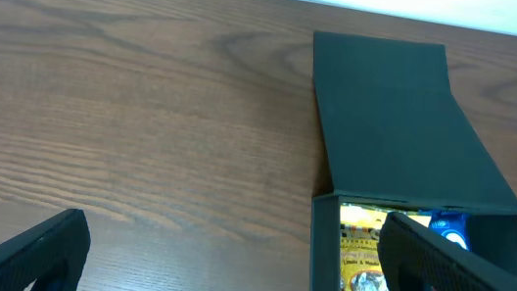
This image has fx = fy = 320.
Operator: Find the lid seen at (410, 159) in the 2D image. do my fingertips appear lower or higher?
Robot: The fingertips are lower in the 2D image.
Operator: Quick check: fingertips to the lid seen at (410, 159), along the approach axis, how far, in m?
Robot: 0.234m ahead.
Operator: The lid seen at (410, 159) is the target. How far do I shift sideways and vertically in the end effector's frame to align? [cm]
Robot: Go 20.6cm to the right and 13.4cm down.
